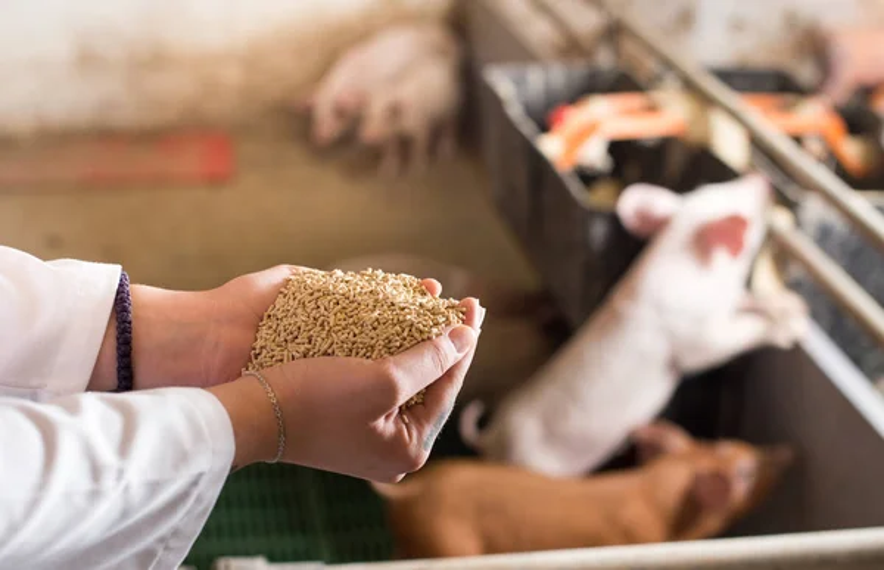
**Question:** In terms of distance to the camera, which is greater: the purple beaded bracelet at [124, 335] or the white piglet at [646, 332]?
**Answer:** The white piglet

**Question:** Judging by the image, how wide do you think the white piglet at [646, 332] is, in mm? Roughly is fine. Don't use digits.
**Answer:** One hundred thirty-eight millimetres

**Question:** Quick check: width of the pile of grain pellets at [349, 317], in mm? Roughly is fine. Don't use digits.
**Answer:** Ninety millimetres

